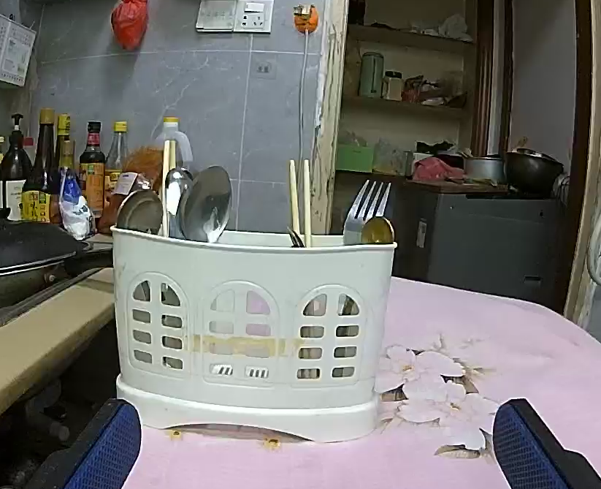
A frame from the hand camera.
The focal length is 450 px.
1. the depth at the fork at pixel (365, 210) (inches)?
~12.5 inches
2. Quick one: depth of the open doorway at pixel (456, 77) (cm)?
~220.2 centimeters
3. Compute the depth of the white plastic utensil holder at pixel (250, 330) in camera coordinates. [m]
~0.260 meters
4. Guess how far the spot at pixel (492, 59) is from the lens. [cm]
~201.8 centimeters
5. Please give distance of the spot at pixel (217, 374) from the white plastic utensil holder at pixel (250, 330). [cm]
~3.7 centimeters
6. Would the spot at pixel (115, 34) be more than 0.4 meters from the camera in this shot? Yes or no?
yes
